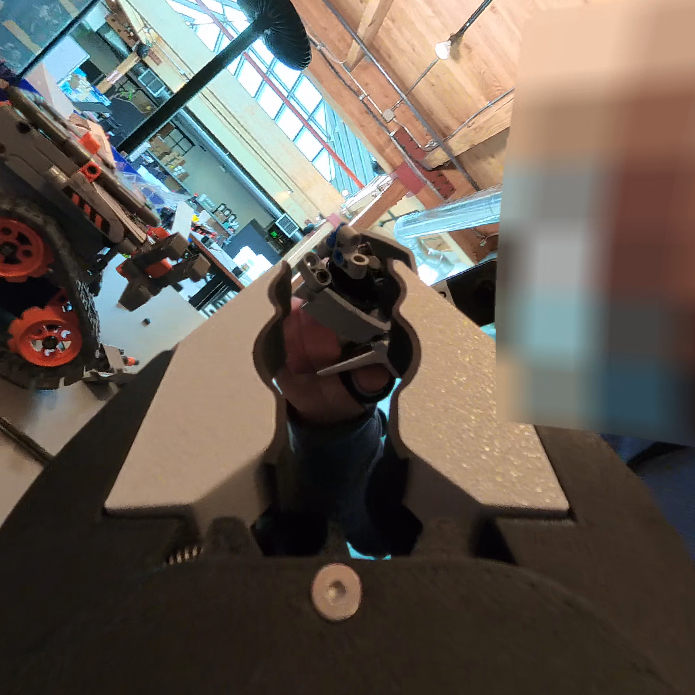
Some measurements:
Operator: What's the range from the camera to point (473, 61), in centimetres?
Robot: 293.2cm
Operator: How far away does point (307, 383) sit from the point where this was shot, in centimetres?
Robot: 29.4cm
Operator: Does the camera see point (425, 319) from a shorter distance than point (423, 538)?
Robot: no
Operator: Which is closer: point (102, 312), point (120, 203)?
Robot: point (120, 203)
Operator: the depth at point (375, 345), in centimetres?
Robot: 18.3cm
